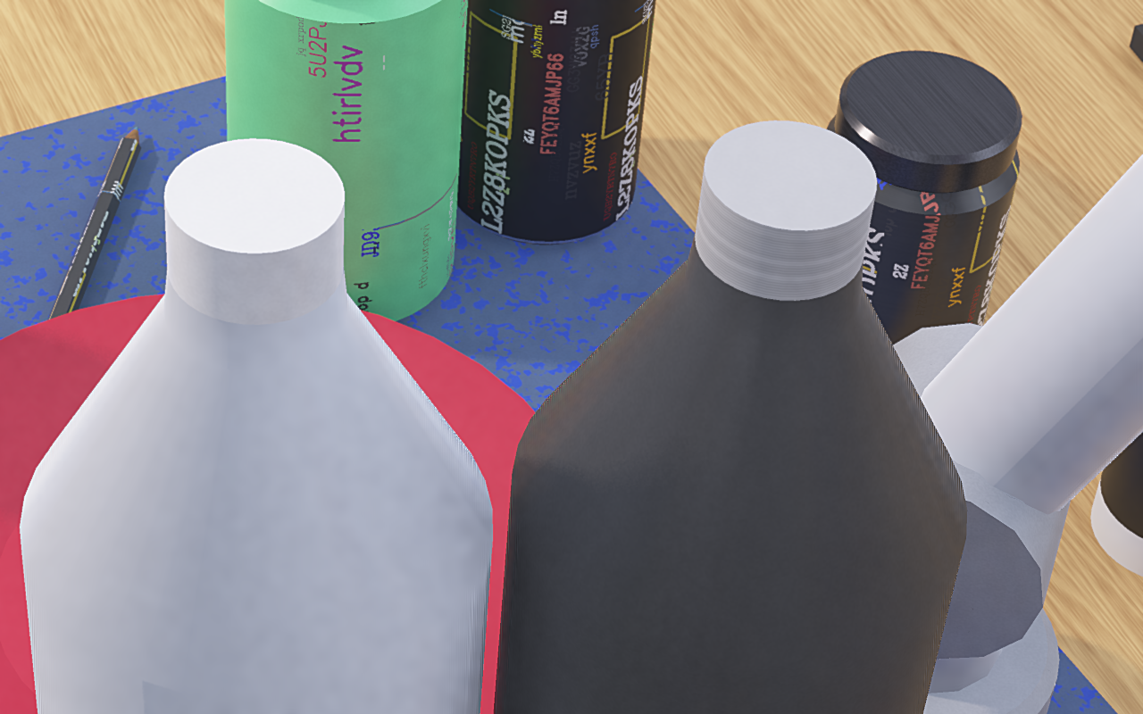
Given the point at (1138, 478) and the point at (220, 83), the farther one from the lens is the point at (220, 83).
The distance separating the jar seen at (932, 184) and the pencil seen at (97, 226) is roughly 280 millimetres.
In the real scene, the point at (220, 83) and the point at (642, 80) are separated by 171 millimetres, point to point.
